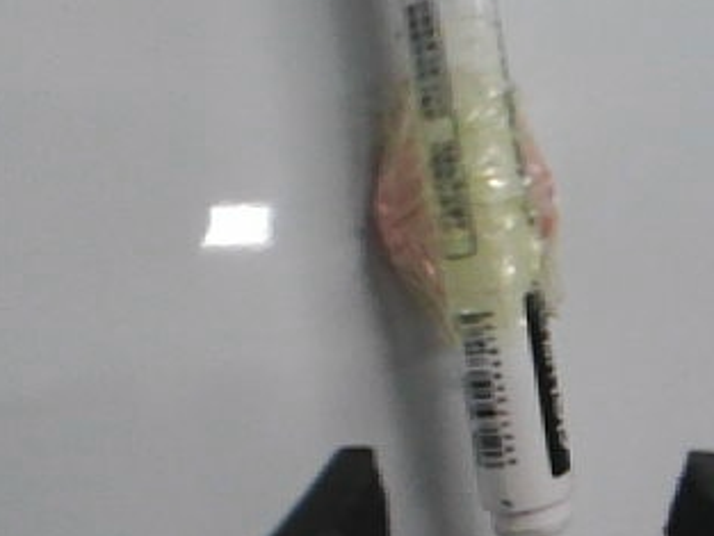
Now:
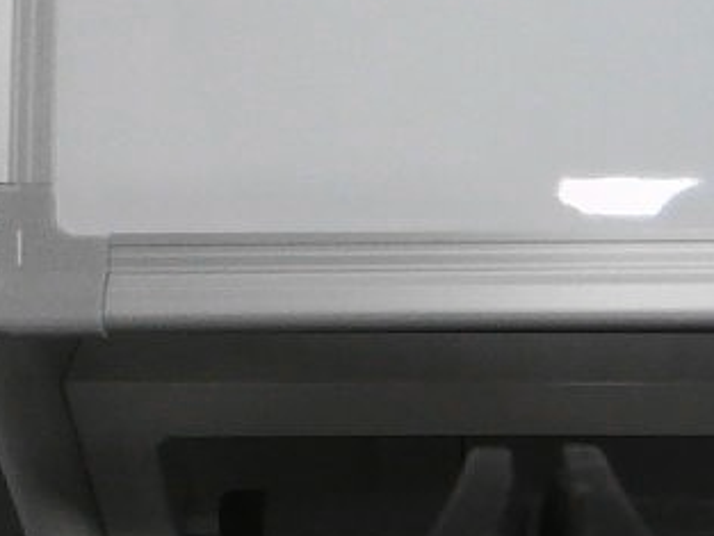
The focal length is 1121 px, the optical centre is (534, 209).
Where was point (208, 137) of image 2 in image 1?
out of view
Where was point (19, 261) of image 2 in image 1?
out of view
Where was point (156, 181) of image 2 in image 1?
out of view
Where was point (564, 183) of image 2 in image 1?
out of view
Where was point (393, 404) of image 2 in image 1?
out of view
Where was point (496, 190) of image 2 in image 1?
out of view
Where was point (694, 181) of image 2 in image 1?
out of view
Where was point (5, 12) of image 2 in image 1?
out of view
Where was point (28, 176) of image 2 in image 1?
out of view
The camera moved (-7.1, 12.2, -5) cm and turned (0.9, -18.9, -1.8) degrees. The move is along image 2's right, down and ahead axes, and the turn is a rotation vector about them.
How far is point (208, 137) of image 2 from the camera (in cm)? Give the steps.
Same point in image 1: out of view, so can't triangulate
Depth by eye ≈ 24.1 cm
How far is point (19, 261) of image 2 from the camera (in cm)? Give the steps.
Same point in image 1: out of view, so can't triangulate
Depth by eye ≈ 23.6 cm
